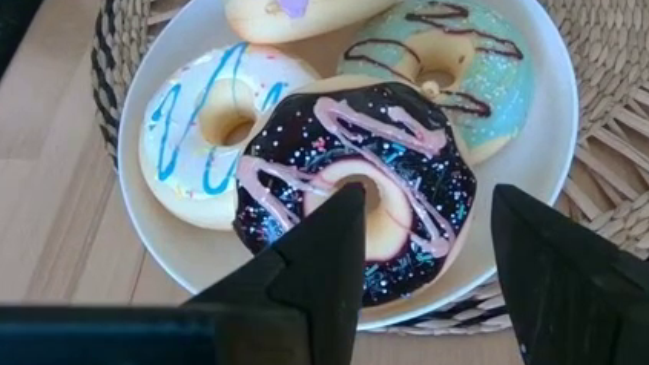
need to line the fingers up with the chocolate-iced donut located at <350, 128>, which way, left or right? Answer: Left.
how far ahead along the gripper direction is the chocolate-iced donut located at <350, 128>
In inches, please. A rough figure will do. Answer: About 2 inches.
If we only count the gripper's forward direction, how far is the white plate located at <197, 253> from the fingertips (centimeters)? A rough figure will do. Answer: About 6 centimeters.
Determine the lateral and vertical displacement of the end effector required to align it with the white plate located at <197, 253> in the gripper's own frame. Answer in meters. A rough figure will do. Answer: 0.08 meters to the left, then 0.05 meters down.
